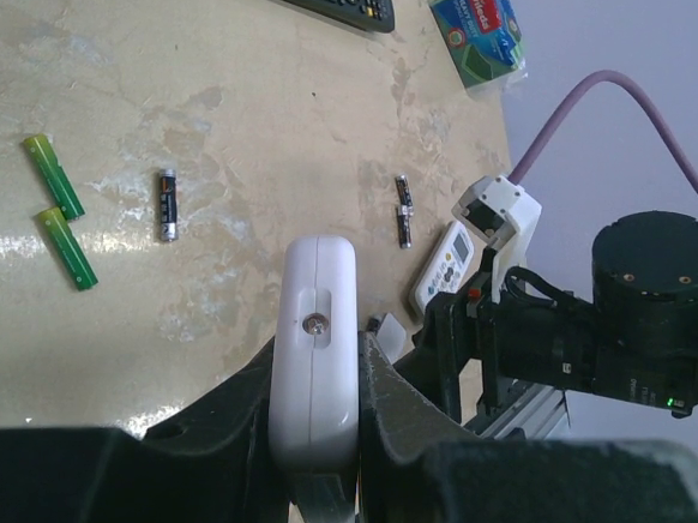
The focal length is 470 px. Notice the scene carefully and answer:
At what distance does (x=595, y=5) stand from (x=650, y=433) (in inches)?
25.16

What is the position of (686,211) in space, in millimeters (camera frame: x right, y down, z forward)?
(458, -68, 624)

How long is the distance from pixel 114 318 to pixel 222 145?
13.5cm

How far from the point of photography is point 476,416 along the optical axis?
0.55 metres

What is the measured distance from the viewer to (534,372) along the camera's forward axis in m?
0.30

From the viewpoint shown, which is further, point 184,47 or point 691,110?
point 691,110

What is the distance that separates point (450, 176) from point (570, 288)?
12.18 inches

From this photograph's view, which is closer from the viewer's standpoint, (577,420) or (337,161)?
(337,161)

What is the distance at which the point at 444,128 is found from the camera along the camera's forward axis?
22.40 inches

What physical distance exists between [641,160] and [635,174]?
0.069ft

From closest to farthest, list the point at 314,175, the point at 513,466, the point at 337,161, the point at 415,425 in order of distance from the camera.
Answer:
the point at 513,466 → the point at 415,425 → the point at 314,175 → the point at 337,161

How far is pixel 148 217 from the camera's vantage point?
0.903 ft

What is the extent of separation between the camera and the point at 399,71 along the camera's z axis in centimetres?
50.8

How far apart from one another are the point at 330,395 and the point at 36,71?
25.2 centimetres

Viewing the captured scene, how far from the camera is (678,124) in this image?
24.50 inches

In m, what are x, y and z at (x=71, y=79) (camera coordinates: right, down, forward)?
(-0.150, -0.098, 0.251)

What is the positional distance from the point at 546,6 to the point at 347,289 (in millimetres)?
794

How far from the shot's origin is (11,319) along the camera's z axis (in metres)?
0.22

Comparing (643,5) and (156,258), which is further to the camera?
(643,5)

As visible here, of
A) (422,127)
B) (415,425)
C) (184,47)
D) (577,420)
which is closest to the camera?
(415,425)

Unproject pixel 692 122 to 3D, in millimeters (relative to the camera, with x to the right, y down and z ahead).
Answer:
(458, -185, 612)

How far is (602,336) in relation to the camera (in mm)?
267

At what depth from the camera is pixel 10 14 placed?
233 millimetres
